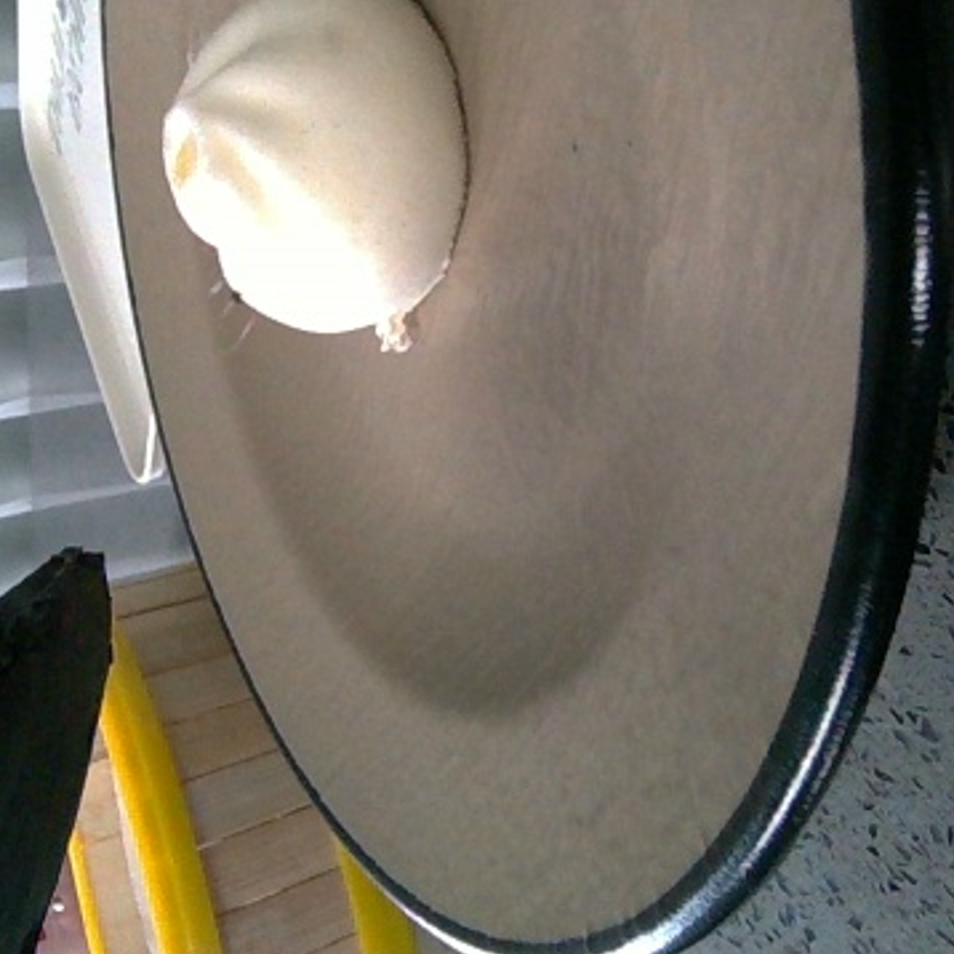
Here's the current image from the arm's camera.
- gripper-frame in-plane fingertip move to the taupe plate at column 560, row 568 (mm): 11 right, then 35 down
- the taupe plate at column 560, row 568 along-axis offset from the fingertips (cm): 4.0
